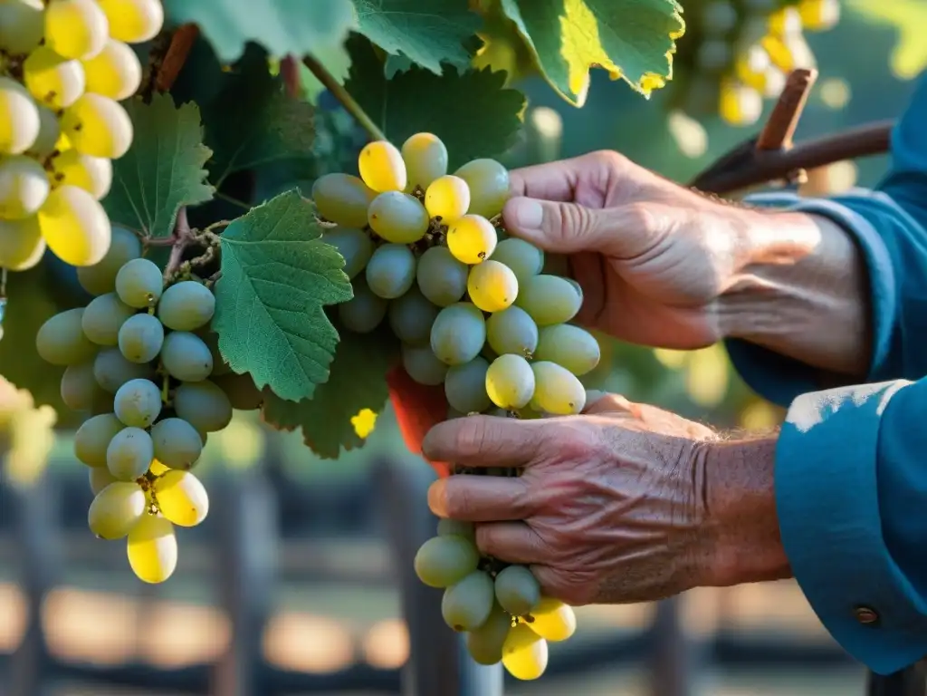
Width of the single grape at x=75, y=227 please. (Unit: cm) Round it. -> 2 centimeters
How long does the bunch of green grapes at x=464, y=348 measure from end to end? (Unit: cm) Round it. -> 24 centimeters
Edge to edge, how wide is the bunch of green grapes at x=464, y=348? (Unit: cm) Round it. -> 10 centimeters
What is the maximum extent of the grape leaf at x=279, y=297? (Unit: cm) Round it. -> 8 centimeters
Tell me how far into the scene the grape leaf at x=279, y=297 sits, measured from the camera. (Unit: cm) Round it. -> 62 centimeters
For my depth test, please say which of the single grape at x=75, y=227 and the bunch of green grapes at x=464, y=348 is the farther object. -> The bunch of green grapes
